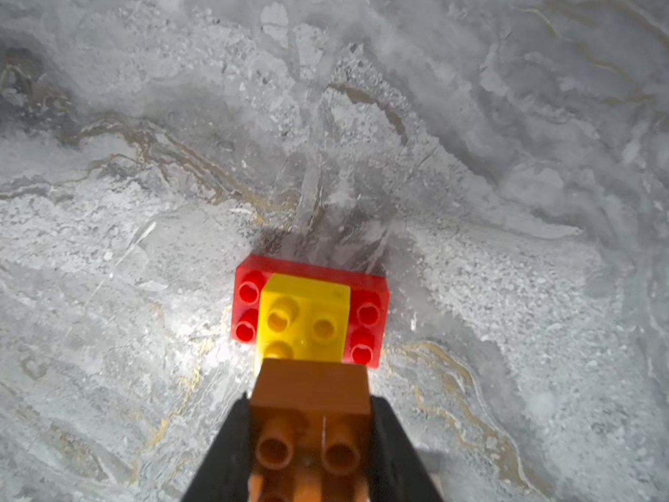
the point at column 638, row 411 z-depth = 169 mm
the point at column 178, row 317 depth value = 170 mm
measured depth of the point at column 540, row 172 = 148 mm
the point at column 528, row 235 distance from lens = 153 mm
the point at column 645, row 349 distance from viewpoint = 163 mm
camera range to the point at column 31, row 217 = 162 mm
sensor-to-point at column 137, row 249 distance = 163 mm
